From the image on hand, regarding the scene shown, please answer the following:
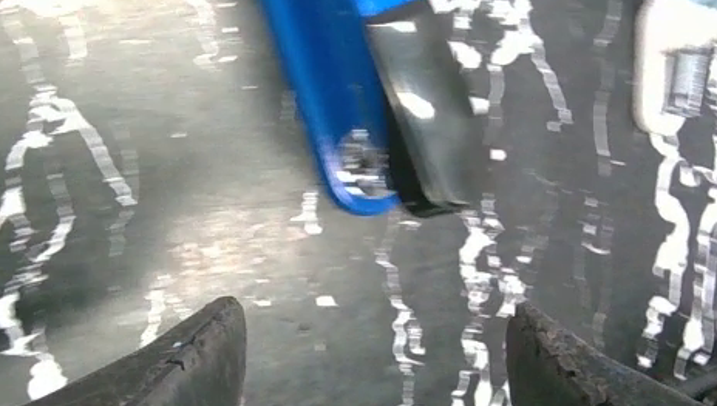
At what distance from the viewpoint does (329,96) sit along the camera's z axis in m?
0.220

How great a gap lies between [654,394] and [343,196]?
0.163m

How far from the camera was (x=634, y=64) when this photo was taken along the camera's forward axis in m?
0.323

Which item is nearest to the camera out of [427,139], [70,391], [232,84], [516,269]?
[70,391]

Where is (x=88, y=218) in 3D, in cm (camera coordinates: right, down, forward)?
(-8.2, 0.5, 20.5)

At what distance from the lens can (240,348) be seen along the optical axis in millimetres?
148

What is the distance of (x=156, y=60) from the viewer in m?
0.209

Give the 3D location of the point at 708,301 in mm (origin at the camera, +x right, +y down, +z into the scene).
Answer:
(209, 59, 387)

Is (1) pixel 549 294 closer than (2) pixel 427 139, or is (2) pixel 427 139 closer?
(2) pixel 427 139

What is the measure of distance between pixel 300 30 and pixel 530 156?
12.8 cm

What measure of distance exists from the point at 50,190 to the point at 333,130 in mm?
90

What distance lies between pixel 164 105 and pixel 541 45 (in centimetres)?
16.4

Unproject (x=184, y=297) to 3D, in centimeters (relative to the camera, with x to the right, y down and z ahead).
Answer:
(-5.8, 3.2, 22.4)

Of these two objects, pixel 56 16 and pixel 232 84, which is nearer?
pixel 56 16

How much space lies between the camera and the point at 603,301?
336 mm

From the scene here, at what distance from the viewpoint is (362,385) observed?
0.266m

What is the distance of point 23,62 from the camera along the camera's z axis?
19.1 centimetres

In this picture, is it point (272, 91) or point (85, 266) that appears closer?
point (85, 266)

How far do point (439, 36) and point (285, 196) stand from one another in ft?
0.263

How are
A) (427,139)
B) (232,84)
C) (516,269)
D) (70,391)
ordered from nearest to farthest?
(70,391) < (427,139) < (232,84) < (516,269)

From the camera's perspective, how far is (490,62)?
0.277 m

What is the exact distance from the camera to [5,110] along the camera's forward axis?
191 millimetres
